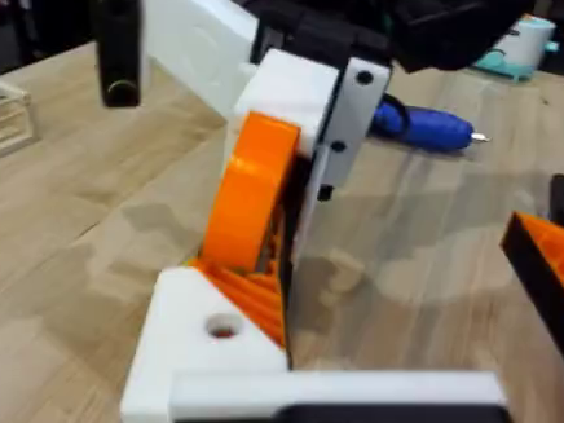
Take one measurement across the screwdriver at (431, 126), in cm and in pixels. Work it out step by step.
Actual span ≈ 4.5 cm
Edges: (427, 148), (435, 110)
Span in pixels = sqrt((435 - 427)^2 + (148 - 110)^2) = 39 px
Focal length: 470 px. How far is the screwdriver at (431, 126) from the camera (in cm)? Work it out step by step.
Distance = focal length * actual span / span in pixels = 470 * 4.5 / 39 = 54.2 cm
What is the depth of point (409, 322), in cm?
36.2
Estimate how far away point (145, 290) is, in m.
0.363
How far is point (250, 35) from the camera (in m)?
0.236
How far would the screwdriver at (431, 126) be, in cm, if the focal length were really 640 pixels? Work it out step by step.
Distance = focal length * actual span / span in pixels = 640 * 4.5 / 39 = 73.8 cm
